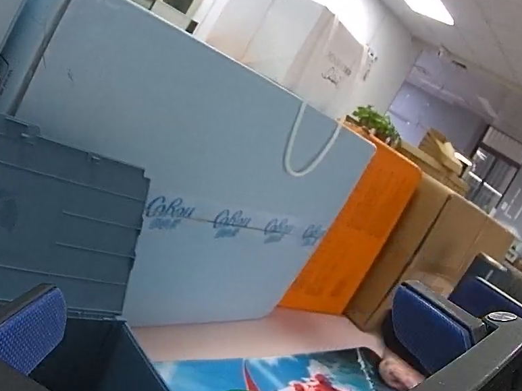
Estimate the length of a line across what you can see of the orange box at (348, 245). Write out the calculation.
Actual span ≈ 27.9 cm
Endpoints: (315, 311), (396, 151)
Span in the image = √((396 - 315)² + (311 - 151)²) = 179 px
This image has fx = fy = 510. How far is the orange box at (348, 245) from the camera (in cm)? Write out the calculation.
Depth = focal length · actual span / span in the image = 510 · 27.9 / 179 = 79.5 cm
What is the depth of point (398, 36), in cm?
577.0
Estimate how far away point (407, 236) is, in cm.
78.5
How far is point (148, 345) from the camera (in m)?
0.463
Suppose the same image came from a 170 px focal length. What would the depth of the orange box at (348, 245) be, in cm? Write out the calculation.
Depth = focal length · actual span / span in the image = 170 · 27.9 / 179 = 26.5 cm
